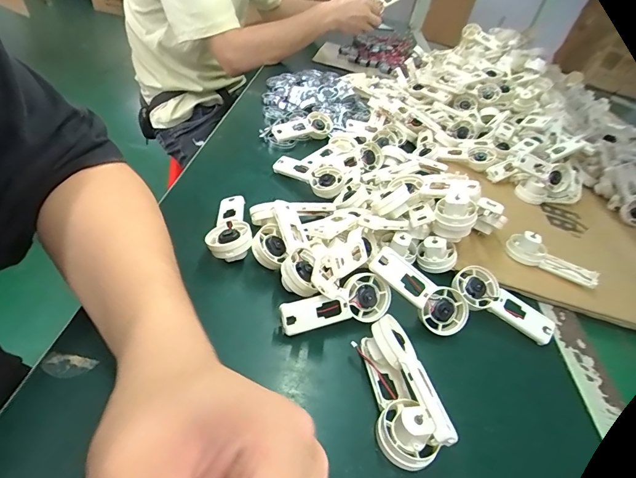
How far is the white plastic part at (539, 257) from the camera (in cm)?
40.6
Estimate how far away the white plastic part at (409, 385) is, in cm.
26.5
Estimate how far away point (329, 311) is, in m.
0.305
